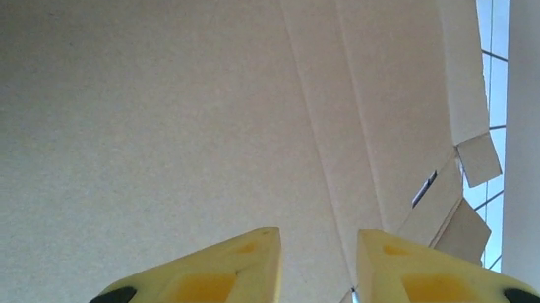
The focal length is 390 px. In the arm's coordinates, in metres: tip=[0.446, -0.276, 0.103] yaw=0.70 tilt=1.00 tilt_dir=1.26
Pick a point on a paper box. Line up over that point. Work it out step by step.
Paper box: at (177, 64)
Spot straight below the gripper: (131, 195)
Error right in the picture ≈ 0.019 m
Error up in the picture ≈ 0.052 m
Picture right, in the arm's axes = (cos(yaw), sin(yaw)) = (cos(0.70), sin(0.70)) = (0.765, 0.644)
Picture up, in the arm's axes = (-sin(yaw), cos(yaw)) = (-0.644, 0.765)
Move = error right · picture right + error up · picture up = 0.019 · (0.765, 0.644) + 0.052 · (-0.644, 0.765) = (-0.019, 0.052) m
Goal = tip + move = (0.446, -0.276) + (-0.019, 0.052) = (0.427, -0.224) m
Length of the move = √((-0.019)² + 0.052²) = 0.055 m
Lined up before the move (within 0.02 m)? 0.055 ≥ 0.02, so no
